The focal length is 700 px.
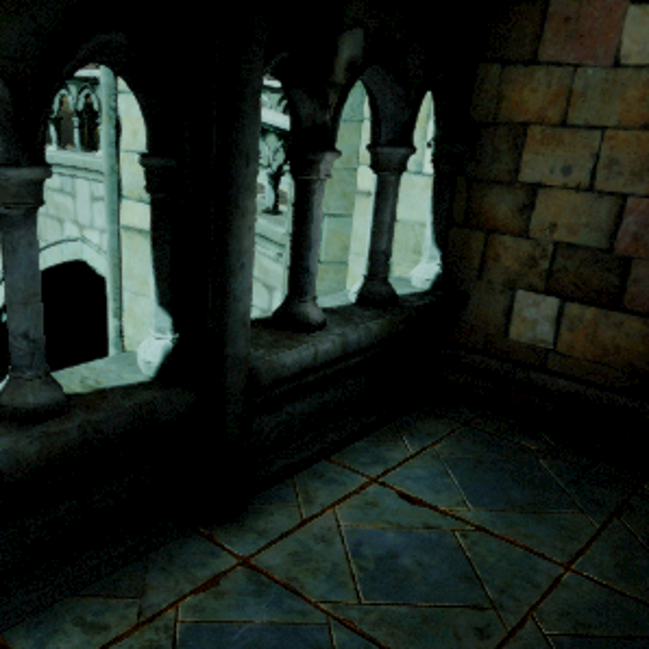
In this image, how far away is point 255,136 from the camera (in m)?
3.81

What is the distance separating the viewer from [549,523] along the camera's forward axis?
475 centimetres

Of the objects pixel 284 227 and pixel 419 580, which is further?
pixel 284 227

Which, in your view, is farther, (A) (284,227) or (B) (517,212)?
(A) (284,227)

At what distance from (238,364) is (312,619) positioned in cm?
150

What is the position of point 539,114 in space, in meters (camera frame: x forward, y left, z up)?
(6.08, -1.69, 1.68)

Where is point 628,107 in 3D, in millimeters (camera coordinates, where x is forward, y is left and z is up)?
(5697, -2214, 1593)

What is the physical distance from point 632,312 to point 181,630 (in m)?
4.35

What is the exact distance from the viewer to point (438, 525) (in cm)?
459

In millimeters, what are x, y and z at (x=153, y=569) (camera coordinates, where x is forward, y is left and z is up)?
(3822, 989, -1412)

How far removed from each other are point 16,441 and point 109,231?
5.06 feet

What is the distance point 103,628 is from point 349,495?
1994 mm

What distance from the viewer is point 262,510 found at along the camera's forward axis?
4.52 meters

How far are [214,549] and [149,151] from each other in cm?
234

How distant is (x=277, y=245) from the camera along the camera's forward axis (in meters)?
8.25

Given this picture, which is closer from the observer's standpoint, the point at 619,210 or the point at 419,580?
the point at 419,580

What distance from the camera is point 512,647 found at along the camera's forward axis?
359 cm

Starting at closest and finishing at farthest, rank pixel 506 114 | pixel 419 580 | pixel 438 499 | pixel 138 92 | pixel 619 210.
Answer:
1. pixel 138 92
2. pixel 419 580
3. pixel 438 499
4. pixel 619 210
5. pixel 506 114

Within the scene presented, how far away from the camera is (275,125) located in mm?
8126

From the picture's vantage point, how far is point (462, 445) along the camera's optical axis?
5.73 m

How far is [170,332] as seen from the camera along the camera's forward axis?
4.05 meters

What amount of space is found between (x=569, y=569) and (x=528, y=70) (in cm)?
392

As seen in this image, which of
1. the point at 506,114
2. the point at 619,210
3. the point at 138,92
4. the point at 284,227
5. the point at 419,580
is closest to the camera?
the point at 138,92
